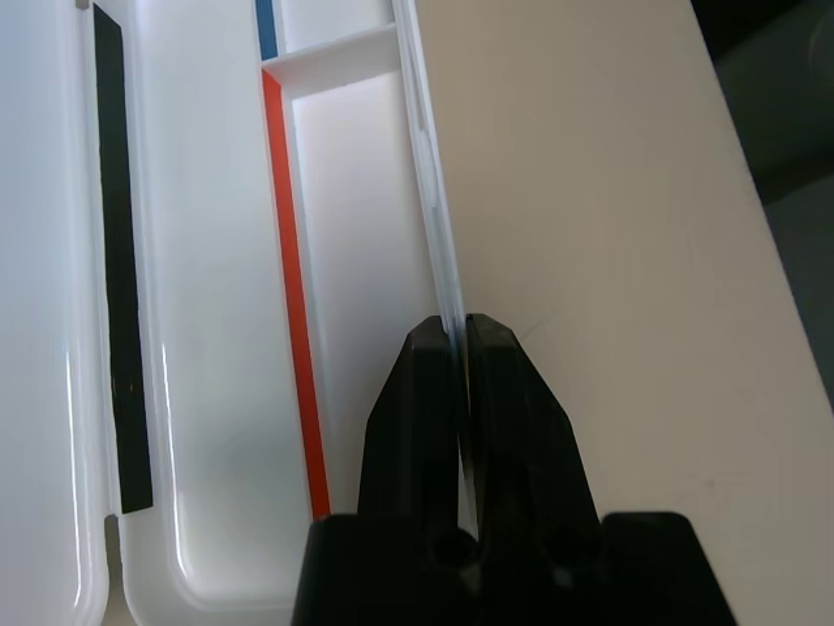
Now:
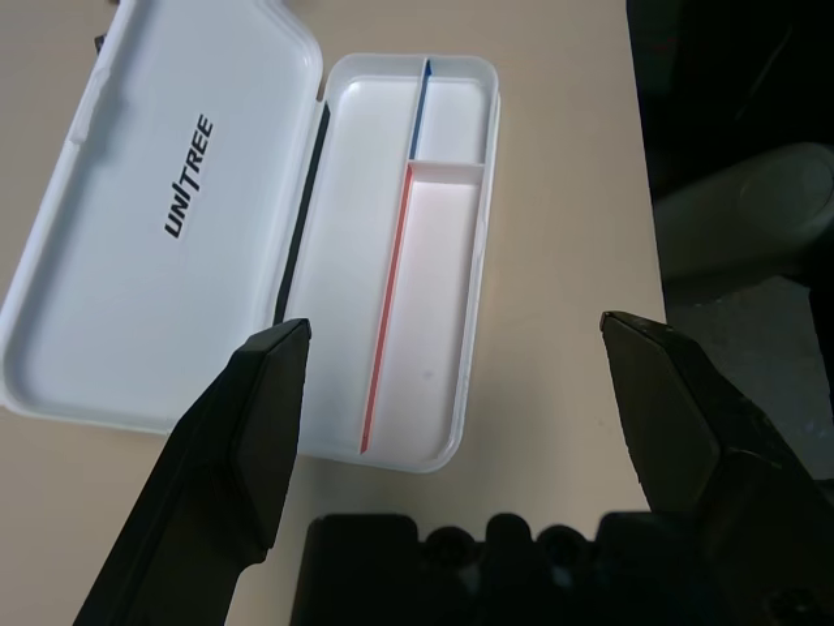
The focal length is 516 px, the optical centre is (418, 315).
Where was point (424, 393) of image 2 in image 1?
hidden
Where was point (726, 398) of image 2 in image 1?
on the gripper
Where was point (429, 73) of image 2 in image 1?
out of view
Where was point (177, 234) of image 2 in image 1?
out of view
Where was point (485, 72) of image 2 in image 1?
out of view
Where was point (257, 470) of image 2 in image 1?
on the gripper
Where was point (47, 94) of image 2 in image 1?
out of view
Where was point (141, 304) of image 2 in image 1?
out of view
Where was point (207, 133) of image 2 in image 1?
out of view
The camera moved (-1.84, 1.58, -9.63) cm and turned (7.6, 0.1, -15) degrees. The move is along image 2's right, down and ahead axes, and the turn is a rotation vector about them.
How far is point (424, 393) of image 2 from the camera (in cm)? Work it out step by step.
In image 1: hidden, so can't triangulate
Estimated depth ~ 21.5 cm
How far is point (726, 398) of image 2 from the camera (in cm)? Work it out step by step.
In image 1: it moves with the camera, so can't triangulate
Estimated depth ~ 8.4 cm
